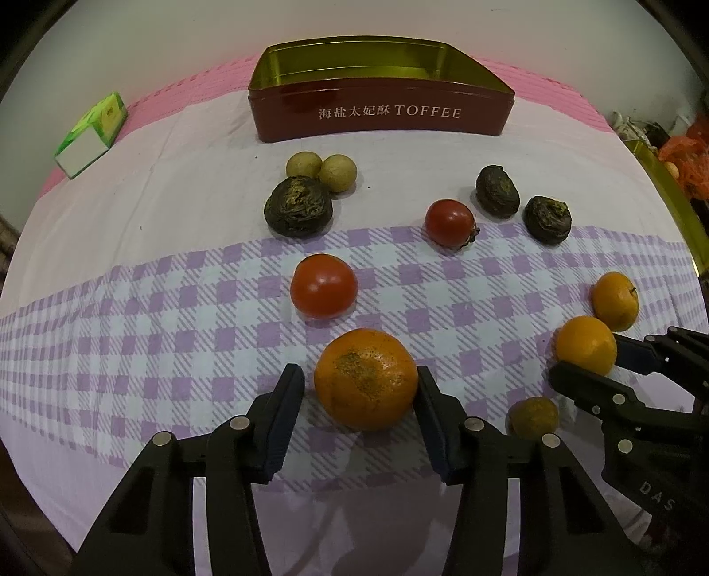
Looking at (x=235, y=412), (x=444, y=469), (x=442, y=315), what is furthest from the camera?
(x=442, y=315)

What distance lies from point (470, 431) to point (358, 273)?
9.8 cm

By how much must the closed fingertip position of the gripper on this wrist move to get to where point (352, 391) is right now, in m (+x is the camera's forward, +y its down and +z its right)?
(-0.036, -0.002, -0.001)

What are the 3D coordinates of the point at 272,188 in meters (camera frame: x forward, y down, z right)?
(0.170, -0.076, -0.058)

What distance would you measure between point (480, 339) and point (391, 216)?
8.9 centimetres

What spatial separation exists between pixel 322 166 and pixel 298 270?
0.256 feet

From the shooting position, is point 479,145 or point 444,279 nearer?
point 444,279

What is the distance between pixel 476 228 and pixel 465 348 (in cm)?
6.8

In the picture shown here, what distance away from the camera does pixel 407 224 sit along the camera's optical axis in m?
0.159

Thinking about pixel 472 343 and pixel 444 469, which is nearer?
pixel 444 469

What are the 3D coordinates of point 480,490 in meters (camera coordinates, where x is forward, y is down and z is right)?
(0.049, 0.046, 0.030)

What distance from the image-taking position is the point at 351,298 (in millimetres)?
126

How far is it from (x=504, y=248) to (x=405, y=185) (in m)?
0.078

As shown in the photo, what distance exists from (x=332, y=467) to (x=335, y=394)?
45 mm

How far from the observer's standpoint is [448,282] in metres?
0.145

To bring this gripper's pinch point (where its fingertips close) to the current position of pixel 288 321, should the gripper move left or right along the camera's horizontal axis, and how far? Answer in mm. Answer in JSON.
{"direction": "left", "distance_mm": 34}

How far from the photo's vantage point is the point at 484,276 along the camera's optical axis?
14.7 centimetres

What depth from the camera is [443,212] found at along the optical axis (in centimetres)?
13.6

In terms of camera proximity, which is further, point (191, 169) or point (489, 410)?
point (191, 169)

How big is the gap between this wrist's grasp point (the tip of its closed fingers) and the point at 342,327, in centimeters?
2.3

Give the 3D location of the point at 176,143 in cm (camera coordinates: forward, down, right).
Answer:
(20.2, -16.2, -18.7)

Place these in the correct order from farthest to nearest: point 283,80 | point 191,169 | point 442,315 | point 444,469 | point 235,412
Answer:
1. point 283,80
2. point 191,169
3. point 442,315
4. point 235,412
5. point 444,469

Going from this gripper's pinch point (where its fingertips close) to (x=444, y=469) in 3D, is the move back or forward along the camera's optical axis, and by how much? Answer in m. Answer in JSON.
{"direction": "back", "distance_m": 0.063}

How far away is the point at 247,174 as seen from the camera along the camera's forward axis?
0.176 metres

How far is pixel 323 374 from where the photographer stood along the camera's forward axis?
10.0cm

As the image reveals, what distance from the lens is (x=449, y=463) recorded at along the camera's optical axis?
0.065 meters

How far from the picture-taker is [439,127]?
0.199 meters
